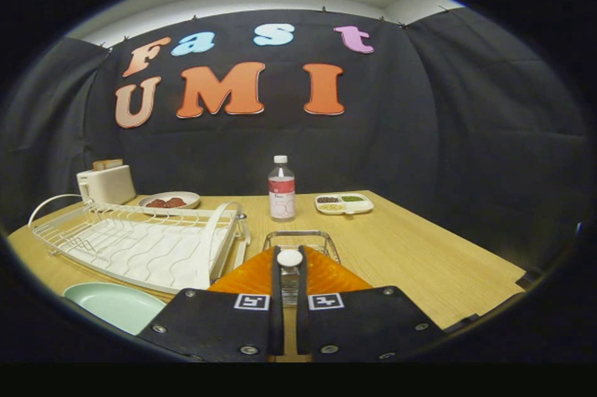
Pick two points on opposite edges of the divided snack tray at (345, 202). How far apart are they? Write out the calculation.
Physical size ≈ 16.3 cm
Edges: (315, 204), (373, 204)
Size in pixels = 373 - 315 = 58 px
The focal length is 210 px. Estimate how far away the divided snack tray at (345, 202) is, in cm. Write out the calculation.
Depth = focal length × physical size / size in pixels = 210 × 16.3 / 58 = 59.0 cm
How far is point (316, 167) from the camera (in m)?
0.745
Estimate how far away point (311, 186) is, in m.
0.759
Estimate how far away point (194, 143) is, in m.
0.733
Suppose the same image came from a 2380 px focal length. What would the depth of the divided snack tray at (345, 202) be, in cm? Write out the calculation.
Depth = focal length × physical size / size in pixels = 2380 × 16.3 / 58 = 668.9 cm
